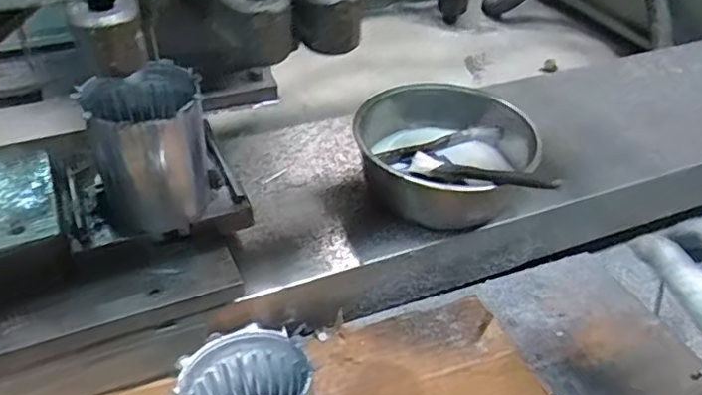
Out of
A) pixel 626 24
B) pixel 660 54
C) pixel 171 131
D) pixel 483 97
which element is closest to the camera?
pixel 171 131

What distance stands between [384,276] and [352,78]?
58.9 cm

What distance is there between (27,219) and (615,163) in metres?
0.66

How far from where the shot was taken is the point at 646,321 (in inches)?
23.87

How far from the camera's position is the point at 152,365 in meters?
0.51

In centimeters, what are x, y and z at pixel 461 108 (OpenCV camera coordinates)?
(12.5, -10.0, 68.4)

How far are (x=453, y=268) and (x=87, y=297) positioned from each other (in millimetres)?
364

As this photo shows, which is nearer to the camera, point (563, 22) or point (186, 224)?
point (186, 224)

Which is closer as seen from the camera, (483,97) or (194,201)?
(194,201)

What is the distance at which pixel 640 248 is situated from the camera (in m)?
0.46

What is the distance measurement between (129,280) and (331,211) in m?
0.22

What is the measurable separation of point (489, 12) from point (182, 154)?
993 mm

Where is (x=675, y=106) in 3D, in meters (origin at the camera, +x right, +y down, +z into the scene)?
(0.432, -0.120, 0.819)

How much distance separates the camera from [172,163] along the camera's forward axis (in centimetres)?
48.3

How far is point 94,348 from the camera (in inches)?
18.77

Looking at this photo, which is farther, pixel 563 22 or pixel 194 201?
pixel 563 22

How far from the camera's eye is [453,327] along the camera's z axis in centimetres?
58.3

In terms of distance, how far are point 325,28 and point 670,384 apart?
0.46m

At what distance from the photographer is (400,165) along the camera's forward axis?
656 mm

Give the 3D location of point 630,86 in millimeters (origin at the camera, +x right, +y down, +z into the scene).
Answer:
(387, -154, 847)

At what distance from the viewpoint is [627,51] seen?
1.20 meters

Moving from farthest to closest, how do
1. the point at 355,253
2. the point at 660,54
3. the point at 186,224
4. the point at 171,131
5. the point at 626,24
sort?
the point at 626,24, the point at 660,54, the point at 355,253, the point at 186,224, the point at 171,131

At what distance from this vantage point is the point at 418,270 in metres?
0.62
